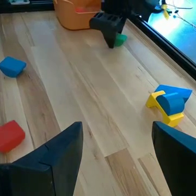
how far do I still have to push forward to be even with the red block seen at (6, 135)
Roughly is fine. Around 10 cm.
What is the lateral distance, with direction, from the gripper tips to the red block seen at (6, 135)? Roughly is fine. Left: 14 cm.
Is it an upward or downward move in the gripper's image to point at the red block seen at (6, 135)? Down.
